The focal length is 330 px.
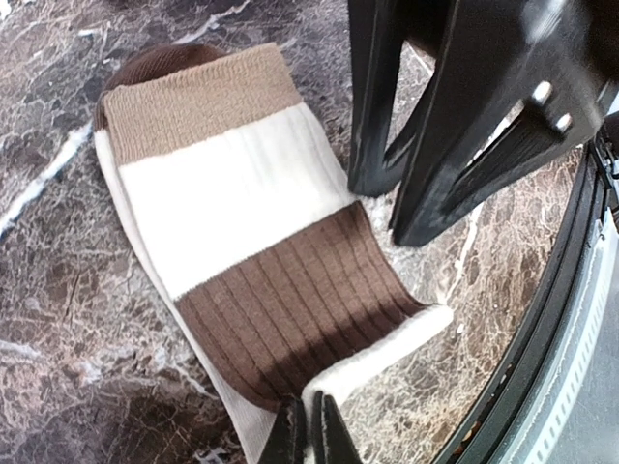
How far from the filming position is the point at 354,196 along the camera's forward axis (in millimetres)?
129

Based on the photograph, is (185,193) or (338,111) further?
(338,111)

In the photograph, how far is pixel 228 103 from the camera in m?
0.110

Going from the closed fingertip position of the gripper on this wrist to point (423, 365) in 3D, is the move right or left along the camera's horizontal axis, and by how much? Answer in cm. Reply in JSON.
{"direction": "right", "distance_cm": 5.4}

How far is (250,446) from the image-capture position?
3.87 inches

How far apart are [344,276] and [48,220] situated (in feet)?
0.356

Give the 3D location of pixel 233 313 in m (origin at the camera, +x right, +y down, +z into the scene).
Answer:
(-0.022, 0.026, 0.104)

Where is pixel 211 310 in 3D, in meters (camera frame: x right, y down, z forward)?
(-0.029, 0.025, 0.102)

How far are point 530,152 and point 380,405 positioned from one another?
4.42 inches

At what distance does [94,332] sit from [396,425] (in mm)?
127

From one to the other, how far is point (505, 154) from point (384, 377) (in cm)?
9.9

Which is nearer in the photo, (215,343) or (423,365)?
(215,343)

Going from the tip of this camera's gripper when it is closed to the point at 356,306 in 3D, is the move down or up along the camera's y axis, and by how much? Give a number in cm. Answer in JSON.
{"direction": "up", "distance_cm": 2.5}

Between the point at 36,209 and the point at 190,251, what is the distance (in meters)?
0.060

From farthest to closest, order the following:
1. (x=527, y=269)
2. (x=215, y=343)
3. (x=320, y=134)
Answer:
(x=527, y=269)
(x=320, y=134)
(x=215, y=343)

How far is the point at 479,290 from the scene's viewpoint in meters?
0.160

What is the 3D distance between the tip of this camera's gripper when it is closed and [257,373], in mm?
21

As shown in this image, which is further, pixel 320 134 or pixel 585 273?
pixel 585 273

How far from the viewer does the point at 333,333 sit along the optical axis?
4.43 inches

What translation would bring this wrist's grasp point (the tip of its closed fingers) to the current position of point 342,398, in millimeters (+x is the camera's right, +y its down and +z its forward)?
(11, 2, 8)

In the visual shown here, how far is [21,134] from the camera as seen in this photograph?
0.296 ft

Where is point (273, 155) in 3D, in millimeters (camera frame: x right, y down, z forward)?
(-10, -28, 116)

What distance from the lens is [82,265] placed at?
0.094m

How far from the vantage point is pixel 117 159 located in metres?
0.094

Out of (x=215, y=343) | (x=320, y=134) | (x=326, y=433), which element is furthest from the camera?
(x=320, y=134)

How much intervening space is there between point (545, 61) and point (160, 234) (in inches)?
4.45

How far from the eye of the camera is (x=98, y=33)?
10.7 centimetres
